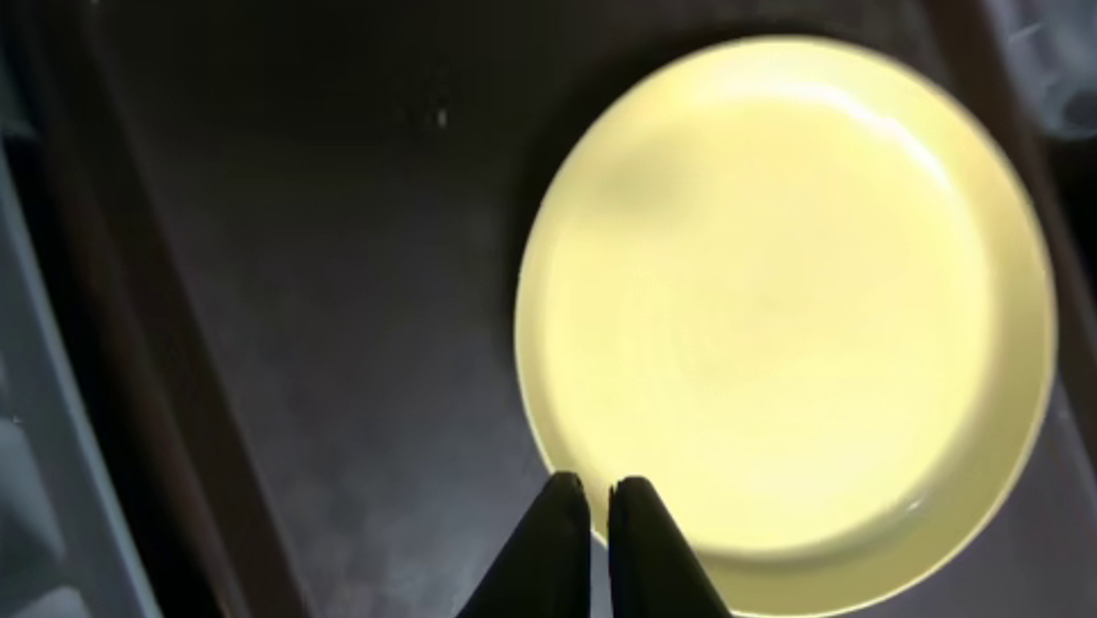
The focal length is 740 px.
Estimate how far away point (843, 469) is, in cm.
25.5
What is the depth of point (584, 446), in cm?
23.8
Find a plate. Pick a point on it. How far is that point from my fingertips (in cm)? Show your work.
Where the fingertips would meet: pixel (593, 512), depth ~ 9.5 cm
Plate: pixel (784, 305), depth ~ 25.4 cm
Forward = object depth - fingertip depth = 25.4 - 9.5 = 15.9 cm
Right of the fingertips ~ 6.4 cm
Down from the fingertips ~ -1.5 cm
Distance = sqrt(forward**2 + right**2 + down**2) = sqrt(15.9**2 + 6.4**2 + (-1.5)**2) = 17.2 cm
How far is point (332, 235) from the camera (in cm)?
22.8
